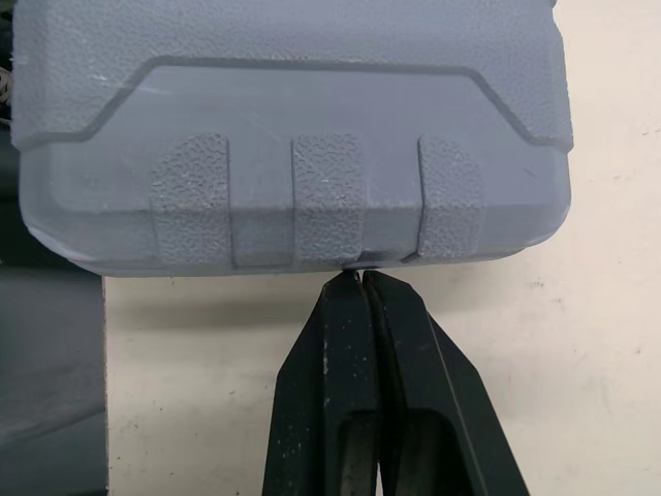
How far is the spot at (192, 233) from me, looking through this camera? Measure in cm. 7.1 centimetres
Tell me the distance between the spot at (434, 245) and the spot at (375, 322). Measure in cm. 2.0 centimetres
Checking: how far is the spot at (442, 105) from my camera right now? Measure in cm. 7.7 centimetres
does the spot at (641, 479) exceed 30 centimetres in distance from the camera no
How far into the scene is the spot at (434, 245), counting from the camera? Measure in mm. 80 millimetres
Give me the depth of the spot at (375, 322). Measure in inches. 2.9 inches
